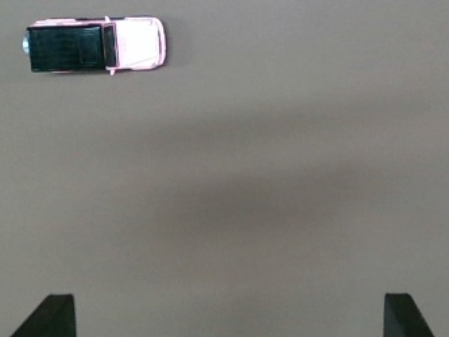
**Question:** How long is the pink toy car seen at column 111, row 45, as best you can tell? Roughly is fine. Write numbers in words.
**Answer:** Thirteen centimetres.

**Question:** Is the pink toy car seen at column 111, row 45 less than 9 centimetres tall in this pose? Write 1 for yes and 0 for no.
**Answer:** 1

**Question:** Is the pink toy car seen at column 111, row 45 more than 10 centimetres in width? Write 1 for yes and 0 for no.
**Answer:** 0

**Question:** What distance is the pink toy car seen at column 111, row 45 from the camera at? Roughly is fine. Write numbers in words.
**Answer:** Fifty centimetres.

